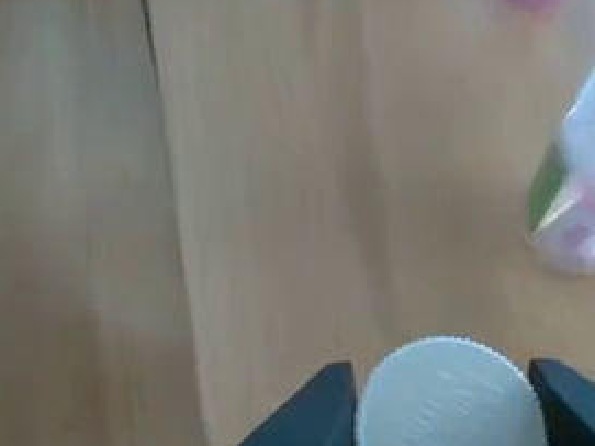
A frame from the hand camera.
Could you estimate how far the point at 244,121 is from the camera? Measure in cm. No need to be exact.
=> 22 centimetres.
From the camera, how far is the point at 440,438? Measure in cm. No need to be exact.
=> 9 centimetres.
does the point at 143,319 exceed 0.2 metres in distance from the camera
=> Yes.
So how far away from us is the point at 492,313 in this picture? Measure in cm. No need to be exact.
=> 19 centimetres.
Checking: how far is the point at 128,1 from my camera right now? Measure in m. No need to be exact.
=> 0.47 metres.
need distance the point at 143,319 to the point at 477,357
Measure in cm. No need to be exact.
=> 27 centimetres.
